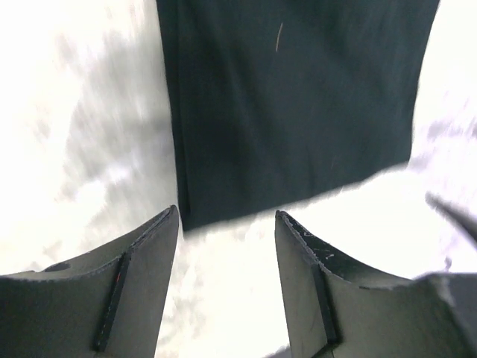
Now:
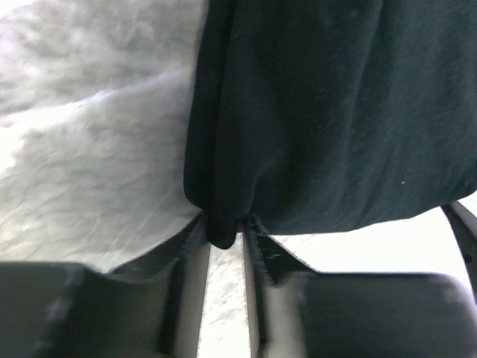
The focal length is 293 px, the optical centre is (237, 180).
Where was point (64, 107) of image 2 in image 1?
[122, 173]
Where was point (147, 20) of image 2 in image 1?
[149, 127]
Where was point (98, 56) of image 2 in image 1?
[132, 148]
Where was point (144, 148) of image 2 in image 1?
[161, 184]
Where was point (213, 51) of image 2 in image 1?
[181, 130]
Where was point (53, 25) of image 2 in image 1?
[113, 142]
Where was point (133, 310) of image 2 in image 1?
on the gripper
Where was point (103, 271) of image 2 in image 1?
on the gripper
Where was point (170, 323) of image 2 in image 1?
on the gripper
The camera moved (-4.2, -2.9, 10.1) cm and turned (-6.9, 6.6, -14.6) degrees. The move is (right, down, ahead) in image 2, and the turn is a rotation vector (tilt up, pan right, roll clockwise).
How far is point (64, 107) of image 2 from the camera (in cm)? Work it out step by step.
Match in image 1: (122, 173)
Lens distortion: small
Corrected for the turn = (122, 173) rotated by (6.9, -6.6, 14.6) degrees = (90, 101)
Parallax in x = 90 − 64 = 26 px
Pixels from centre = 90 − 237 = -147 px
Depth = (focal length × move right − pixels from centre × move ahead) ÷ parallax = (293 × (-4.2) − (-147) × 10.1) ÷ 26 = (-1230.6 − (-1484.7)) ÷ 26 = 254.1 ÷ 26 = 9.8 cm
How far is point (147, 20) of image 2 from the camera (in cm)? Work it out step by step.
Match in image 1: (149, 127)
Lens distortion: small
Corrected for the turn = (149, 127) rotated by (6.9, -6.6, 14.6) degrees = (130, 60)
Parallax in y = 60 − 20 = 40 px
Pixels from centre = 60 − 180 = -120 px
Depth = (focal length × move down − pixels from centre × move ahead) ÷ parallax = (293 × (-2.9) − (-120) × 10.1) ÷ 40 = (-849.7 − (-1212)) ÷ 40 = 362.3 ÷ 40 = 9.1 cm
